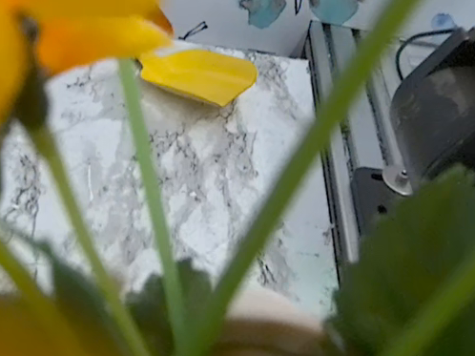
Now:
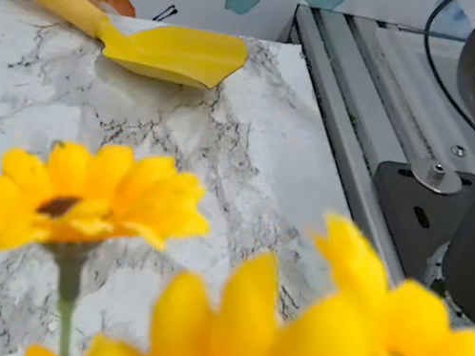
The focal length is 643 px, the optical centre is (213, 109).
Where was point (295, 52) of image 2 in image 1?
[303, 66]
